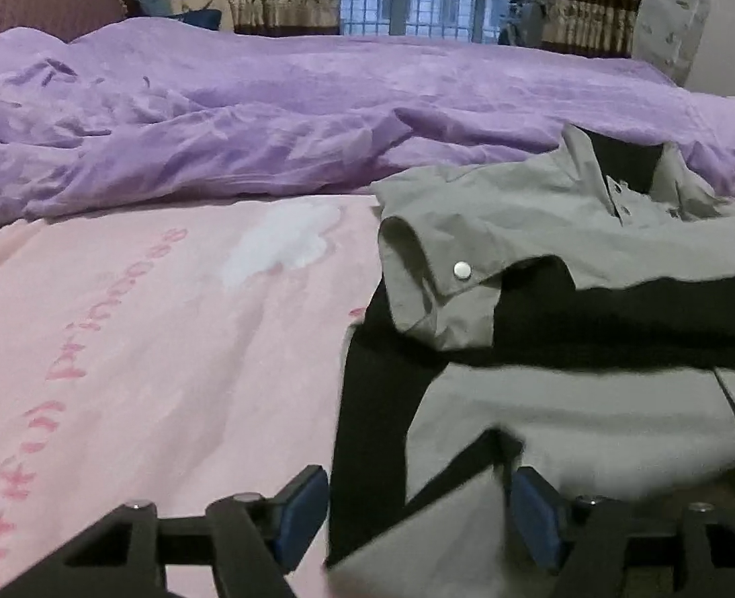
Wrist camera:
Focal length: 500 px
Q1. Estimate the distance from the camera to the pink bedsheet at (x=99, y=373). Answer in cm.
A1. Roughly 29.1cm from the viewpoint.

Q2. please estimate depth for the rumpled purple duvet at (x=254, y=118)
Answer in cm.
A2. 56.0cm, roughly.

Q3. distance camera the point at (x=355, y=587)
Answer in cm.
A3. It's 17.0cm away.

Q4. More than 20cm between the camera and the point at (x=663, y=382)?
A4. Yes

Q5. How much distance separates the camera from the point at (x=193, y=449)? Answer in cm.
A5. Looks like 24.4cm.

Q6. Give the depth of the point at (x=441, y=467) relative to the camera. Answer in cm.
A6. About 21.4cm.

